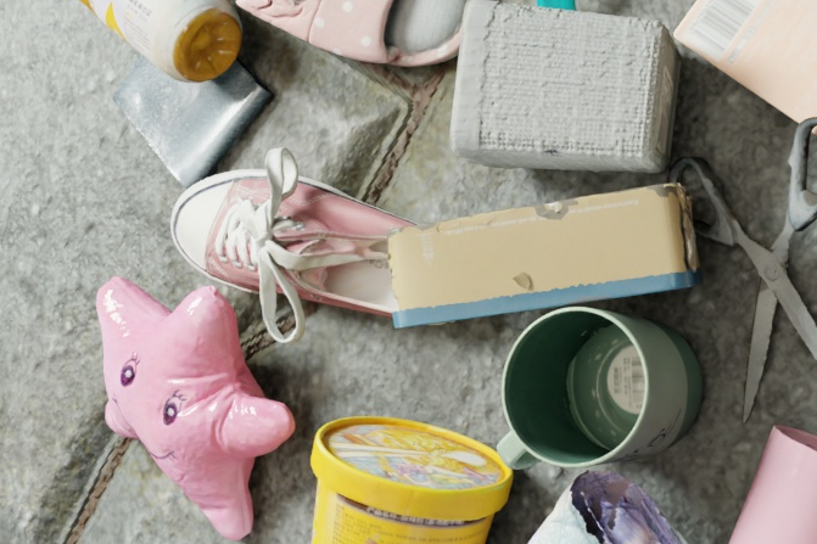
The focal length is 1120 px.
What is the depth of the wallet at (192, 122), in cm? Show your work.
Edge pixels: (137, 59), (228, 150)
Real span across the line of sight ≈ 9.6 cm
Apparent span = sqrt((228 - 137)^2 + (150 - 59)^2) = 129 px
Distance from the camera = focal length * real span / apparent span = 1120 * 9.6 / 129 = 83.3 cm
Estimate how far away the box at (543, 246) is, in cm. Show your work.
Edge pixels: (391, 279), (693, 233)
Real span across the line of sight ≈ 17.2 cm
Apparent span = sqrt((693 - 391)^2 + (279 - 233)^2) = 305 px
Distance from the camera = focal length * real span / apparent span = 1120 * 17.2 / 305 = 63.2 cm
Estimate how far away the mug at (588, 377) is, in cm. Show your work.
Edge pixels: (501, 388), (704, 388)
Real span across the line of sight ≈ 11.3 cm
Apparent span = 704 - 501 = 203 px
Distance from the camera = focal length * real span / apparent span = 1120 * 11.3 / 203 = 62.3 cm
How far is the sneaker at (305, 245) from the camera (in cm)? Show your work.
Edge pixels: (186, 189), (393, 313)
Real span across the line of sight ≈ 15.8 cm
Apparent span = sqrt((393 - 186)^2 + (313 - 189)^2) = 241 px
Distance from the camera = focal length * real span / apparent span = 1120 * 15.8 / 241 = 73.4 cm
